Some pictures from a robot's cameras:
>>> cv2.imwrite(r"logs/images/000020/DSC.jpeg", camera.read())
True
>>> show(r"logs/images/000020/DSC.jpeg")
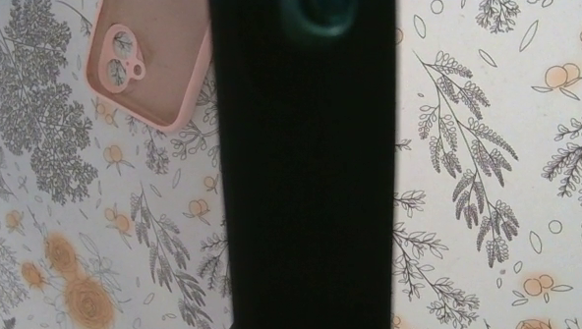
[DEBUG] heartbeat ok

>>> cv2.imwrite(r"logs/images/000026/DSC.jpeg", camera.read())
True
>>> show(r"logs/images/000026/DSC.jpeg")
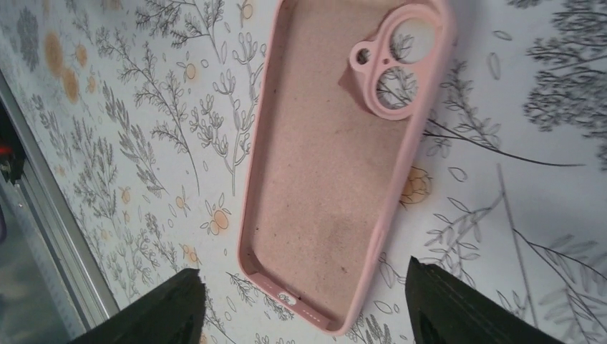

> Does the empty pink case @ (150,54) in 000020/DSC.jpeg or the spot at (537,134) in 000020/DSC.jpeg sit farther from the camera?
Looking at the empty pink case @ (150,54) in 000020/DSC.jpeg and the spot at (537,134) in 000020/DSC.jpeg, the one further back is the empty pink case @ (150,54) in 000020/DSC.jpeg.
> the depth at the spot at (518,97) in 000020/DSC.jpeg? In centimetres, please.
The spot at (518,97) in 000020/DSC.jpeg sits 19.2 cm from the camera.
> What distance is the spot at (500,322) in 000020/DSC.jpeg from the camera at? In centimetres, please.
The z-distance from the camera to the spot at (500,322) in 000020/DSC.jpeg is 21.4 cm.
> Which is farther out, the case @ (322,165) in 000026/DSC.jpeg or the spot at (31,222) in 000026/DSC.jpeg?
Given the case @ (322,165) in 000026/DSC.jpeg and the spot at (31,222) in 000026/DSC.jpeg, the farther one from the lens is the spot at (31,222) in 000026/DSC.jpeg.
